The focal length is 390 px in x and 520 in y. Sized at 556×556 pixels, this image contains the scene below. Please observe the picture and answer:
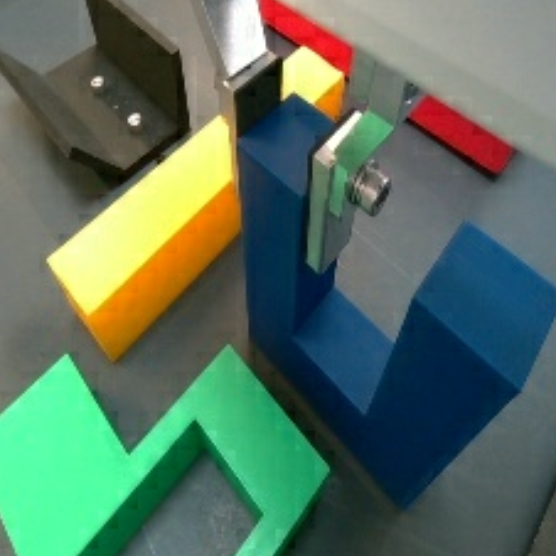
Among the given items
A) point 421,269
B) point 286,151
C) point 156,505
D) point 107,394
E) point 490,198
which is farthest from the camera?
point 490,198

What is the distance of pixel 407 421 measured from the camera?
142 millimetres

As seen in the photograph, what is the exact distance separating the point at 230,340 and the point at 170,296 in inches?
1.54

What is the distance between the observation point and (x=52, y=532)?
0.453 ft

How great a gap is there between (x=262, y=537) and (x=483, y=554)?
0.331ft

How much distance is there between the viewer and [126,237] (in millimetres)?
193

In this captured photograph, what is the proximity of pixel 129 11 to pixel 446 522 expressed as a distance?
0.305 metres

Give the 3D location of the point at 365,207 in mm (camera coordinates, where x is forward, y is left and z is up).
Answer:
(120, -27, 16)

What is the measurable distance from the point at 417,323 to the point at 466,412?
0.025 metres

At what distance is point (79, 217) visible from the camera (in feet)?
0.813

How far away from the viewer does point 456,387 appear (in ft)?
0.372

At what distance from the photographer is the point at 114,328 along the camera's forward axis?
19.0cm

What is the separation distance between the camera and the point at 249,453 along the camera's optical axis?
154 mm

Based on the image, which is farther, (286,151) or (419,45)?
(286,151)

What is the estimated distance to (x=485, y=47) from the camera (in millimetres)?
62

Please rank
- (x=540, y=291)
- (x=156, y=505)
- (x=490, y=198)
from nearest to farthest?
(x=540, y=291), (x=156, y=505), (x=490, y=198)

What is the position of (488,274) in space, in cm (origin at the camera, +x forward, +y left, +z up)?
(11.3, -6.1, 0.1)

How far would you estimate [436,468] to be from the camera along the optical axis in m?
0.142

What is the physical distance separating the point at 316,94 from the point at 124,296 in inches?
5.98

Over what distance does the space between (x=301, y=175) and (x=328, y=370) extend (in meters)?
0.074

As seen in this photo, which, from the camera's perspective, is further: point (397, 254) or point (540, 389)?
point (397, 254)

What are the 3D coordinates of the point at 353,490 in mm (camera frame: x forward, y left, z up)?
(176, -35, -74)

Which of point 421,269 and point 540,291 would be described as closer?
point 540,291
